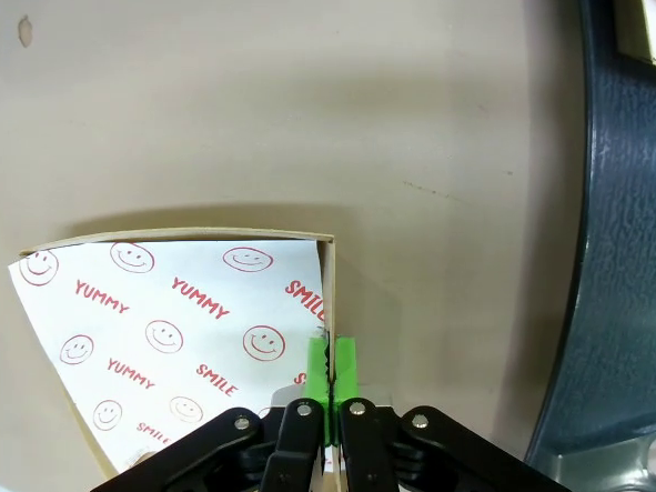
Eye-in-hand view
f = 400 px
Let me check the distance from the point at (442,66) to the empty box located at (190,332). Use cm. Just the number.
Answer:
14.2
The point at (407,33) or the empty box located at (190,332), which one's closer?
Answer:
point at (407,33)
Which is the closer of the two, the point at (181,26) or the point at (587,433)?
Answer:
point at (181,26)
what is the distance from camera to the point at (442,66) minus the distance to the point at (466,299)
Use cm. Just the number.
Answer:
-2.5
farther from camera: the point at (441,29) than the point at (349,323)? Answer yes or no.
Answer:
no
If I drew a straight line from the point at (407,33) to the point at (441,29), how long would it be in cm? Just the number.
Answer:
1.2
